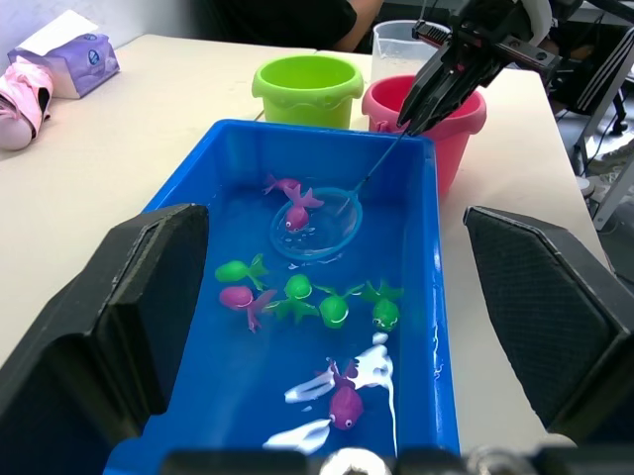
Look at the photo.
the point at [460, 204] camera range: 35.5 cm
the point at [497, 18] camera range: 22.7 cm
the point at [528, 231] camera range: 7.3 cm
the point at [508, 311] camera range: 7.9 cm
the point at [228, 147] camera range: 33.5 cm
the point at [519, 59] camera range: 22.6 cm
